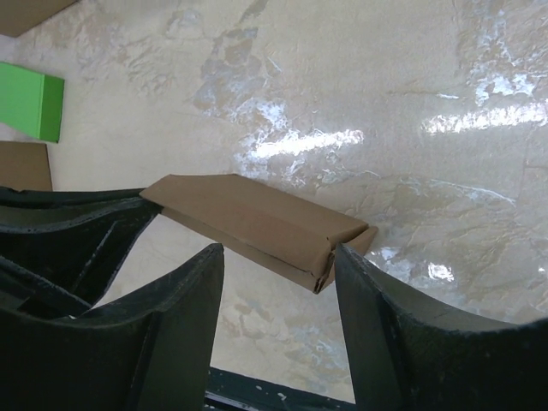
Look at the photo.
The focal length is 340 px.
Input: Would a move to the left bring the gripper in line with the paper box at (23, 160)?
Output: Yes
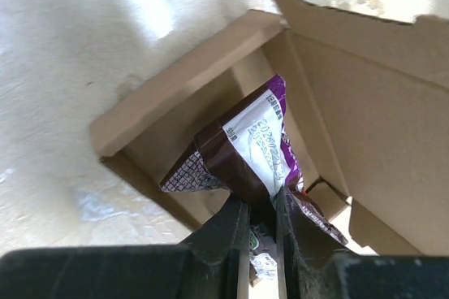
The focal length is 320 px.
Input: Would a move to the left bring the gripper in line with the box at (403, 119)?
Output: No
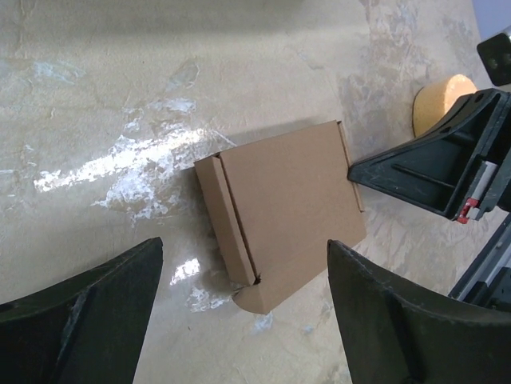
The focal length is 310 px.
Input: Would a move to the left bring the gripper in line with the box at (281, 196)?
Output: No
